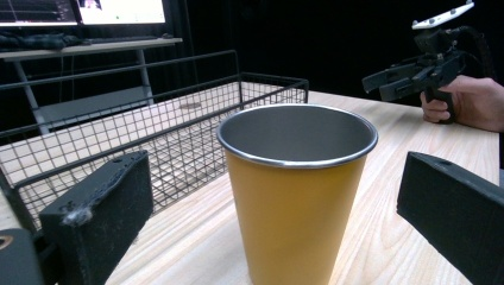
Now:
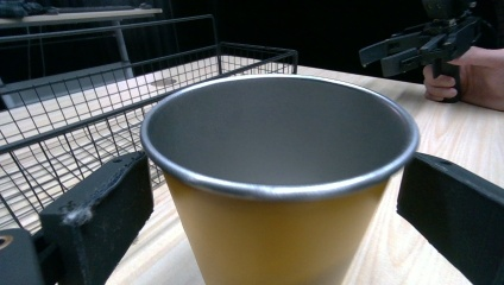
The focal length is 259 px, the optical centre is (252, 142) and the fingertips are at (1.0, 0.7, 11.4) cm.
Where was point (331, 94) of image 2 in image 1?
[330, 117]
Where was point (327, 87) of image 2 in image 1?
[327, 112]
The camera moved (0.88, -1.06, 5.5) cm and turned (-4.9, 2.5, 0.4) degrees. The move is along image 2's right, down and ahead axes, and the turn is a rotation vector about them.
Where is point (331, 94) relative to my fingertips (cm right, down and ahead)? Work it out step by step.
Same point in image 1: (330, 117)
Lens distortion: small, but there's too little parallax to triangulate reliably
Depth by eye ~ 11.5 cm
Right of the camera = (x - centre x) * depth / focal length = (331 - 252) * 11.5 / 259 = 3.5 cm
Down from the camera = (y - centre y) * depth / focal length = (94 - 142) * 11.5 / 259 = -2.1 cm
Offset = (right, down, depth) - fingertips = (3.5, -2.1, 11.5) - (1.0, 0.7, 11.4) = (2.5, -2.8, 0.1) cm
Between the fingers? no
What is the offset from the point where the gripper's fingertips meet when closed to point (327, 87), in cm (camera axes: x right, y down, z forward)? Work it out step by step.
Same point in image 1: (327, 112)
Lens distortion: small, but there's too little parallax to triangulate reliably
Depth by eye ~ 11.5 cm
Right of the camera = (x - centre x) * depth / focal length = (327 - 252) * 11.5 / 259 = 3.3 cm
Down from the camera = (y - centre y) * depth / focal length = (87 - 142) * 11.5 / 259 = -2.4 cm
Offset = (right, down, depth) - fingertips = (3.3, -2.4, 11.5) - (1.0, 0.7, 11.4) = (2.3, -3.1, 0.1) cm
Between the fingers? no
